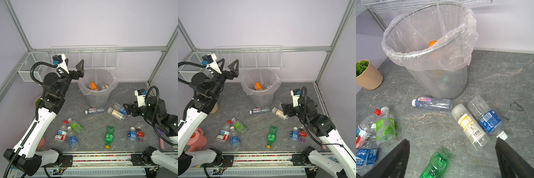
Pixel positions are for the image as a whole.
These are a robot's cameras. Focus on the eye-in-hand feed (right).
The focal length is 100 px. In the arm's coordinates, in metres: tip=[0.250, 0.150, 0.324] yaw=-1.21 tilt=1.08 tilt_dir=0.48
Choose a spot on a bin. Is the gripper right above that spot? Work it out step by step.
Bin: pixel (439, 81)
Where the gripper would land: (470, 157)
Error right in the picture ~ -0.073 m
Error up in the picture ~ 0.194 m
Picture right, in the arm's axes = (cos(yaw), sin(yaw)) = (cos(-1.21), sin(-1.21)) = (0.353, -0.936)
Picture up, in the arm's axes = (-sin(yaw), cos(yaw)) = (0.936, 0.353)
Move = error right * picture right + error up * picture up = -0.073 * (0.353, -0.936) + 0.194 * (0.936, 0.353) = (0.156, 0.137) m
New position = tip + move = (0.250, 0.150) + (0.156, 0.137) = (0.406, 0.287) m
Length of the move = sqrt(0.156**2 + 0.137**2) = 0.208 m
Lined up (within 0.02 m)? 0.208 >= 0.02, so no
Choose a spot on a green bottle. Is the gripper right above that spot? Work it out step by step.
Green bottle: pixel (434, 166)
Where the gripper would land: (470, 157)
Error right in the picture ~ -0.110 m
Error up in the picture ~ -0.023 m
Picture right, in the arm's axes = (cos(yaw), sin(yaw)) = (cos(-1.21), sin(-1.21)) = (0.353, -0.936)
Picture up, in the arm's axes = (-sin(yaw), cos(yaw)) = (0.936, 0.353)
Move = error right * picture right + error up * picture up = -0.110 * (0.353, -0.936) + (-0.023) * (0.936, 0.353) = (-0.060, 0.095) m
New position = tip + move = (0.250, 0.150) + (-0.060, 0.095) = (0.190, 0.245) m
Length of the move = sqrt((-0.060)**2 + 0.095**2) = 0.112 m
Lined up (within 0.02 m)? 0.112 >= 0.02, so no
